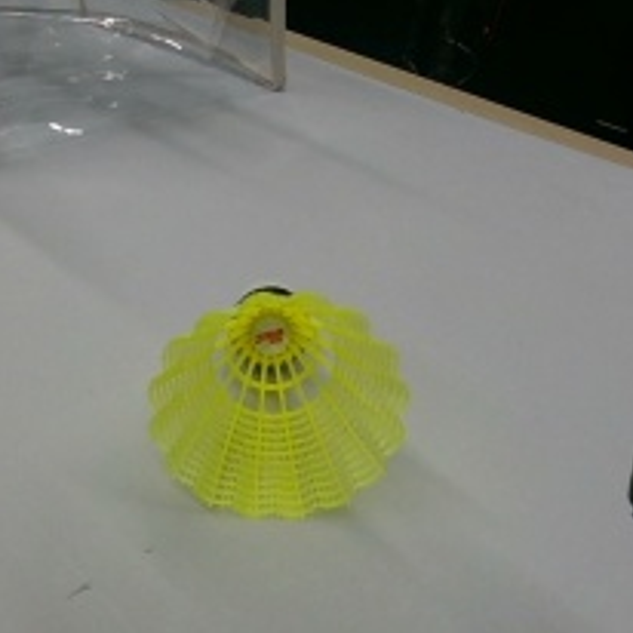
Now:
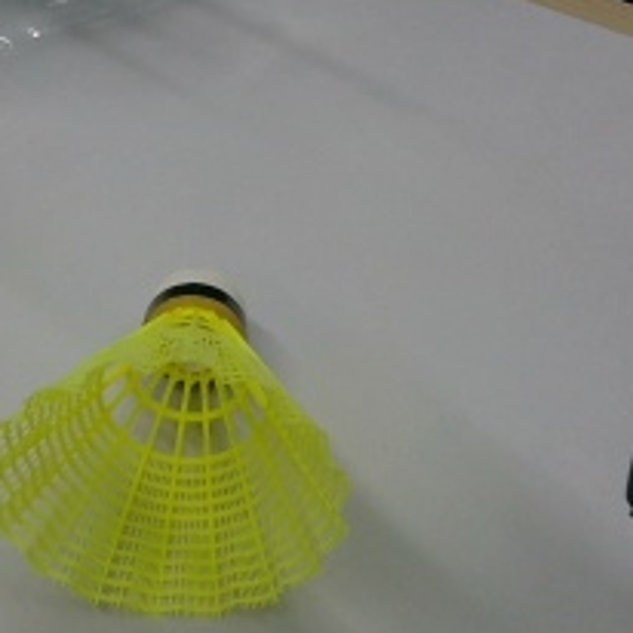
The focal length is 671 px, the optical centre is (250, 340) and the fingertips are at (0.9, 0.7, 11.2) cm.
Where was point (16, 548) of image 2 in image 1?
[160, 449]
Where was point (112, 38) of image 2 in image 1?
[168, 132]
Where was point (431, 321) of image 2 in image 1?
[445, 335]
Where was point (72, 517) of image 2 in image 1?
[192, 441]
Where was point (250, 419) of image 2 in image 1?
[320, 382]
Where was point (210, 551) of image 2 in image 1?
[293, 476]
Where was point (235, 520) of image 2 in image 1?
[310, 454]
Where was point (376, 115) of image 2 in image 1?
[386, 196]
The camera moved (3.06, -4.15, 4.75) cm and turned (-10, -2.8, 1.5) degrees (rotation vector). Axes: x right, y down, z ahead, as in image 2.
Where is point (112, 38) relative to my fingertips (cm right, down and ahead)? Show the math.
Same point in image 1: (168, 132)
Lens distortion: small
Without the rotation = (168, 132) rotated by (10, 2.8, -1.5) degrees = (189, -2)
Shift in x = 189 − 112 = 77 px
Pixels from centre = 189 − 250 = -61 px
Depth = (focal length × move right − pixels from centre × move ahead) / shift = (671 × 3.06 − (-61) × 4.75) / 77 = (2053.26 − (-289.75)) / 77 = 2343.01 / 77 = 30.4 cm
Right of the camera = (x − centre x) × depth / focal length = (112 − 250) × 30.4 / 671 = -6.3 cm
Down from the camera = (y − centre y) × depth / focal length = (38 − 340) × 30.4 / 671 = -13.7 cm
Offset = (right, down, depth) − fingertips = (-6.3, -13.7, 30.4) − (0.9, 0.7, 11.2) = (-7.2, -14.4, 19.2) cm
Is that point where the fingertips would close? no
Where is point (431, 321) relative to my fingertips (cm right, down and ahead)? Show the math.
Same point in image 1: (445, 335)
Lens distortion: small
Without the rotation = (445, 335) rotated by (10, 2.8, -1.5) degrees = (483, 210)
Shift in y = 210 − 321 = -111 px
Pixels from centre = 210 − 340 = -130 px
Depth = (focal length × move down − pixels from centre × move ahead) / shift = (671 × (-4.15) − (-130) × 4.75) / (-111) = (-2784.65 − (-617.5)) / (-111) = -2167.15 / (-111) = 19.5 cm
Right of the camera = (x − centre x) × depth / focal length = (431 − 250) × 19.5 / 671 = 5.3 cm
Down from the camera = (y − centre y) × depth / focal length = (321 − 340) × 19.5 / 671 = -0.6 cm
Offset = (right, down, depth) − fingertips = (5.3, -0.6, 19.5) − (0.9, 0.7, 11.2) = (4.4, -1.3, 8.3) cm
Is that point where the fingertips would close? no
